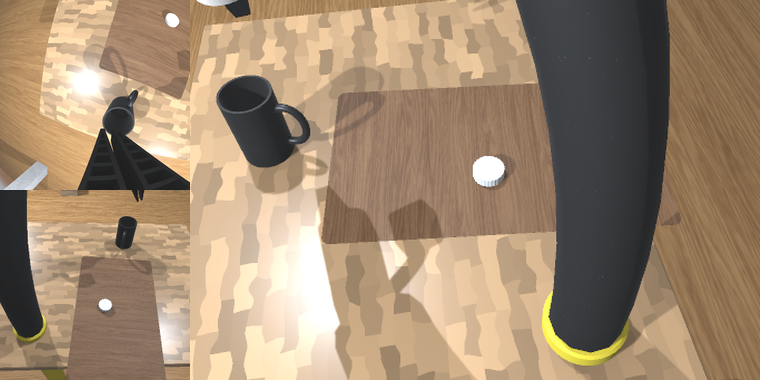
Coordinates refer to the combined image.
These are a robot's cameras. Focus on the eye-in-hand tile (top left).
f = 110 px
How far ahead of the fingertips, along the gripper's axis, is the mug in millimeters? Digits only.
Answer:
190
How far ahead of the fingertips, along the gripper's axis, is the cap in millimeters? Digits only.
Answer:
135
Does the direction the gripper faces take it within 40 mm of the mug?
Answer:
no
